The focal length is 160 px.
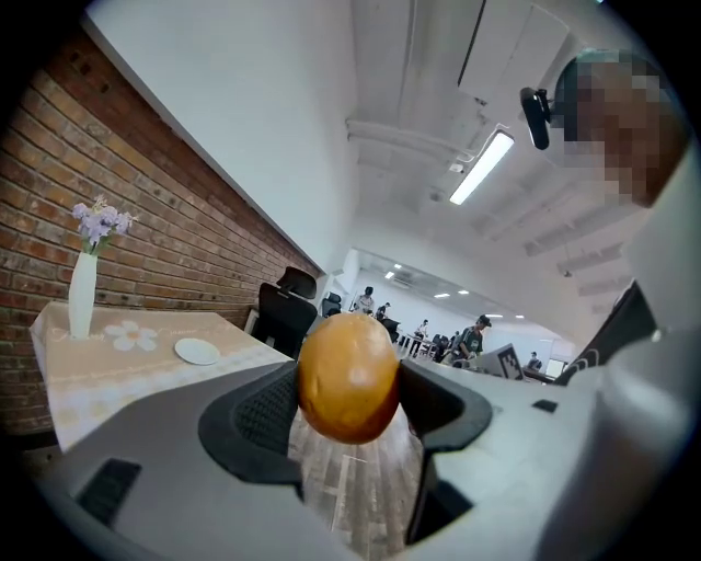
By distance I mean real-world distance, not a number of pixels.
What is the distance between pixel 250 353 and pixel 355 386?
721 millimetres

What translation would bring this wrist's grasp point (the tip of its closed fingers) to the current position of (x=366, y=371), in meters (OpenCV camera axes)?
(0.000, -0.007, -0.032)

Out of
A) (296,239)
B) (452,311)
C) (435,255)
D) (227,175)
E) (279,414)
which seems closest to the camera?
(279,414)

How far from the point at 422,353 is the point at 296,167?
21.473 ft

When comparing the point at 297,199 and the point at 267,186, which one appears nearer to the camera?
the point at 267,186

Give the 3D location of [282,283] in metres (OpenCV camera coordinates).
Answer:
(-0.547, 0.020, 1.269)

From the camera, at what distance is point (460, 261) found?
301.5 centimetres

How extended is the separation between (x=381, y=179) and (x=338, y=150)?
1256mm

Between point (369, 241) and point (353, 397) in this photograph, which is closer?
point (353, 397)

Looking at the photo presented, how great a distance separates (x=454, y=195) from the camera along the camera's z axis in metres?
1.904

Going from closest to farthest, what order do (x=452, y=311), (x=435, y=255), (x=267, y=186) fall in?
1. (x=267, y=186)
2. (x=435, y=255)
3. (x=452, y=311)

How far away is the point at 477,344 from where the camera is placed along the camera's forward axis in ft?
8.634

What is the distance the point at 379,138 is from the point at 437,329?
594.1cm

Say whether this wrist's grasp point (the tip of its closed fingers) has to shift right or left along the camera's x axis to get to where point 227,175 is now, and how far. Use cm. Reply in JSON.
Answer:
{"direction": "left", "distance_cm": 60.2}

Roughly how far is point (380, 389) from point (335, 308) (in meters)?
3.270

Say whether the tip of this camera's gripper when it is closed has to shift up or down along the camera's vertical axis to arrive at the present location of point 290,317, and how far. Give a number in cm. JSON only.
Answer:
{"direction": "down", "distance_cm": 21.9}

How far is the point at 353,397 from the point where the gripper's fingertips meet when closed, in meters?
0.038

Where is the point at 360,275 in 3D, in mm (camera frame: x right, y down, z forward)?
(380, -190, 5982)

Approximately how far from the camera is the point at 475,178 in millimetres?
1463

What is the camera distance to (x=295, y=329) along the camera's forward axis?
1197 mm

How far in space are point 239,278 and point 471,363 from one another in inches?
54.34

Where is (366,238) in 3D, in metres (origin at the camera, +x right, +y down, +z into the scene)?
(0.313, -0.838, 3.189)

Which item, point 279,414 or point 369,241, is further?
point 369,241

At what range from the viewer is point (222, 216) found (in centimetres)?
79.5

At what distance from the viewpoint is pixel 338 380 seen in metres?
0.075

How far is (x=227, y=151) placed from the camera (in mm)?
530

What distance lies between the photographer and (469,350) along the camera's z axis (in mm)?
2632
